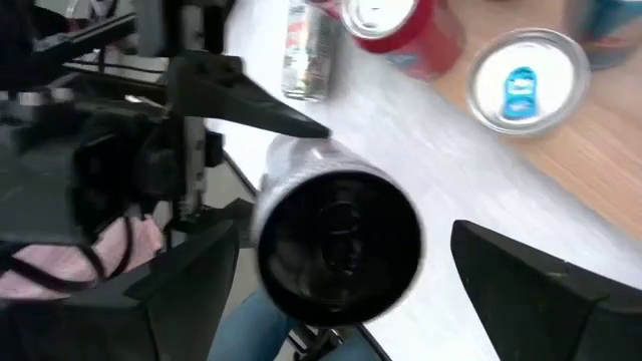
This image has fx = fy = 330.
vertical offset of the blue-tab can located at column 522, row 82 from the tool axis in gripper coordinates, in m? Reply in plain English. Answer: The TCP, moving up or down in the gripper frame to center on the blue-tab can located at column 522, row 82, needs to go 0.045 meters up.
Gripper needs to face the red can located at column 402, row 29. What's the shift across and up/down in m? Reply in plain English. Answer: 0.043 meters to the right and 0.074 meters up, roughly.
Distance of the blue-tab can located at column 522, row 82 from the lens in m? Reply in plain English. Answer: Maybe 0.160 meters.
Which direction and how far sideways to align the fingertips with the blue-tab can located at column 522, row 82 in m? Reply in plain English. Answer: About 0.090 meters to the right, I think.
